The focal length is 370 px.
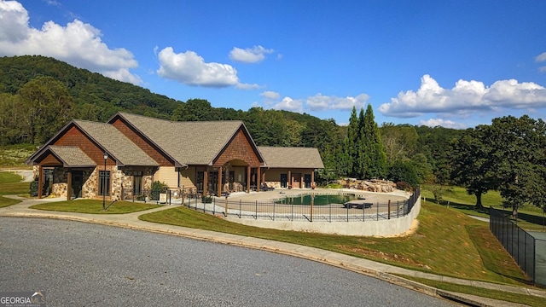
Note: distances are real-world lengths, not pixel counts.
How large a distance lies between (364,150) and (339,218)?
36.1 metres

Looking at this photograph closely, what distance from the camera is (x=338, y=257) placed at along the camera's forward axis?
15.1m

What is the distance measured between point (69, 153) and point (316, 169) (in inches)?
1337

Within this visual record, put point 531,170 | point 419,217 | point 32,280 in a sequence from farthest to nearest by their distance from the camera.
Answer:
point 531,170 → point 419,217 → point 32,280

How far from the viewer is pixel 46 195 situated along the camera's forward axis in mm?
30047

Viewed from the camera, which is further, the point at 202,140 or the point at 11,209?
the point at 202,140

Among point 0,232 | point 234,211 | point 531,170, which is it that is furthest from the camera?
point 531,170

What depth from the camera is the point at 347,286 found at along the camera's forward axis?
38.0 ft

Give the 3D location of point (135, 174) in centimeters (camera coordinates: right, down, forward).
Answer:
(-1126, 171, 3056)

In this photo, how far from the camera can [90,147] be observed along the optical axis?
97.9 feet

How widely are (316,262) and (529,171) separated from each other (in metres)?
43.3

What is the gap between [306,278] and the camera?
12.0 meters

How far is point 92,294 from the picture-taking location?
9.23 metres

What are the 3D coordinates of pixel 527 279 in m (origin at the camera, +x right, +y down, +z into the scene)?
(14.63, 7.23, 21.47)

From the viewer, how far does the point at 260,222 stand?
2444 centimetres

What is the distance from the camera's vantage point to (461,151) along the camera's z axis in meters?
56.8

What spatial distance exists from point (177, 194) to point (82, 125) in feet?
30.9

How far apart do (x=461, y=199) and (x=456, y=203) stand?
7.75m

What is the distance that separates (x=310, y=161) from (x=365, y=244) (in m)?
31.6

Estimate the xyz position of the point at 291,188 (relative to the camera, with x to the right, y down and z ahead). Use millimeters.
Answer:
(2518, 4860, 51312)

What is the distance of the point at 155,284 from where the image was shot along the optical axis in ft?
33.6

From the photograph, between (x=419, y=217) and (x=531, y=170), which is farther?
(x=531, y=170)
